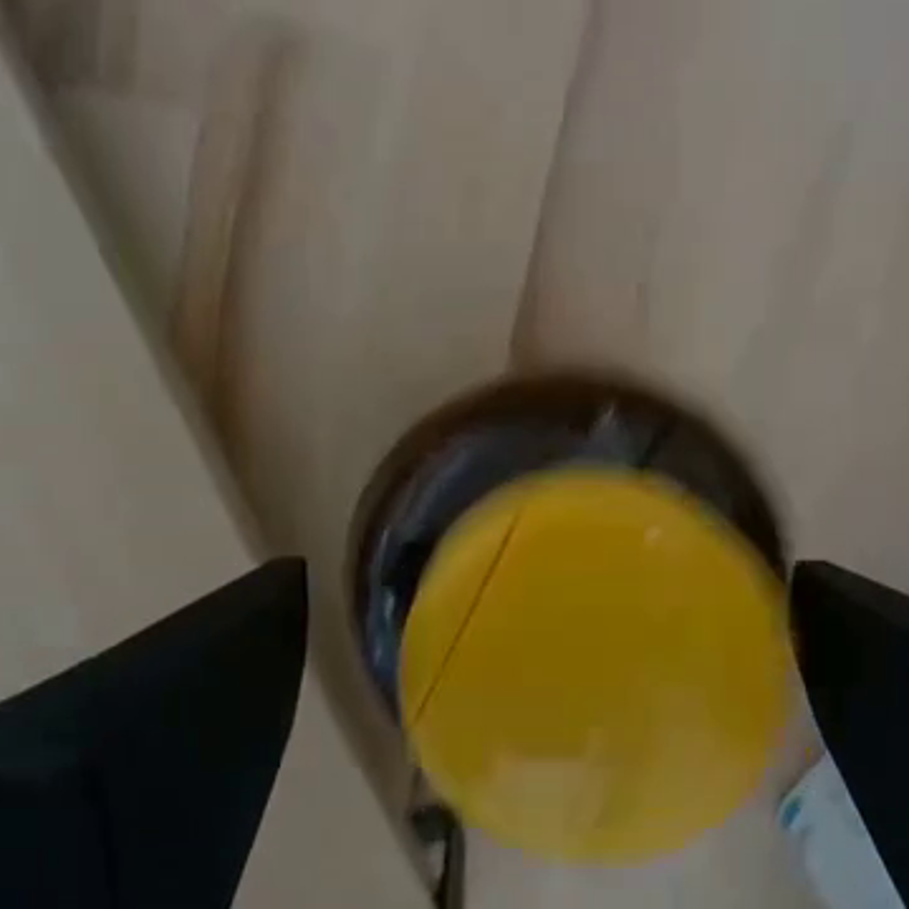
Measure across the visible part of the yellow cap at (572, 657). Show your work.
Physical size ≈ 4.6 cm
Endpoints: (409, 614), (783, 714)
Size in the image = √((783 - 409)² + (714 - 614)²) = 387 px
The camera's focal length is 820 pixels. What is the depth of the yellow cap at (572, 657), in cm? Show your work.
Distance = focal length · physical size / size in the image = 820 · 4.6 / 387 = 9.7 cm
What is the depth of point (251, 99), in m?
0.21
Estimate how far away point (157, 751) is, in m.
0.07
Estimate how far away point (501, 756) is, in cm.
9.8
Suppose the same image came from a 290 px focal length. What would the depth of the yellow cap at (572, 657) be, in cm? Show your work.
Distance = focal length · physical size / size in the image = 290 · 4.6 / 387 = 3.4 cm
